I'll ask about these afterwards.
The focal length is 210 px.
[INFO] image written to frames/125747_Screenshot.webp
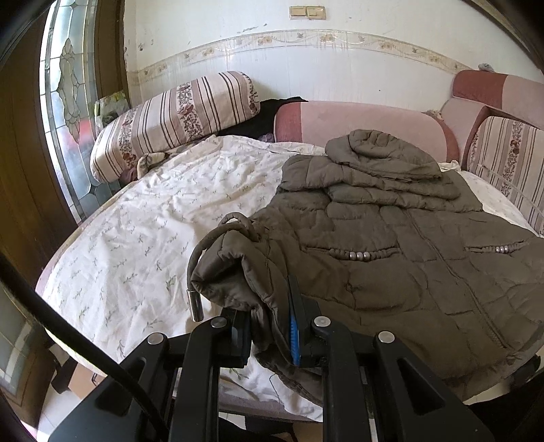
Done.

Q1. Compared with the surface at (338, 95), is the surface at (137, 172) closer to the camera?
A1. Yes

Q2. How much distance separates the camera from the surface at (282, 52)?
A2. 28.9 inches

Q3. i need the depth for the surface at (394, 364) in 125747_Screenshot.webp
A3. 1.9 inches

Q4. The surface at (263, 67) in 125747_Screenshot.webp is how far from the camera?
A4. 31.2 inches

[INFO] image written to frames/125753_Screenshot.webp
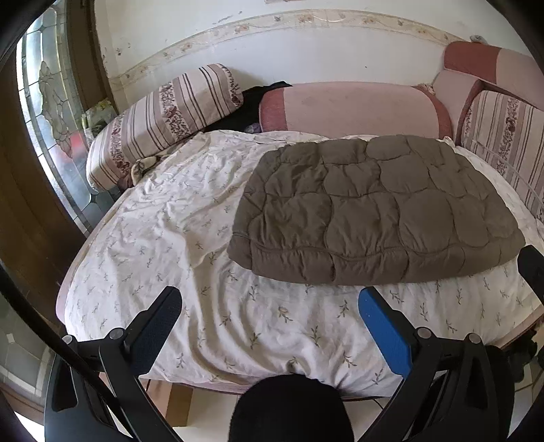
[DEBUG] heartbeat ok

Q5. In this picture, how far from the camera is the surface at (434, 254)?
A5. 7.8 inches

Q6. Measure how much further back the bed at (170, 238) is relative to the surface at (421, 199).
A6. 6.0 inches

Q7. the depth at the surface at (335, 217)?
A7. 10.0 inches

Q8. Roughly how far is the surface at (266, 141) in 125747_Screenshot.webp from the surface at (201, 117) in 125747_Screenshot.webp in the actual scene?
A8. 10.6 inches

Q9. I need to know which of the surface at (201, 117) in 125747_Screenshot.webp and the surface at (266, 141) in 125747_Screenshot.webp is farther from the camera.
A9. The surface at (266, 141) in 125747_Screenshot.webp

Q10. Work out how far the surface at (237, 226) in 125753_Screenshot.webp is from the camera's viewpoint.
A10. 10.4 inches

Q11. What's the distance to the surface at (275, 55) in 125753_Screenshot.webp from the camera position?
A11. 28.4 inches

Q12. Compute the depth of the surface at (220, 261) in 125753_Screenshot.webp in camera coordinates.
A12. 12.9 inches

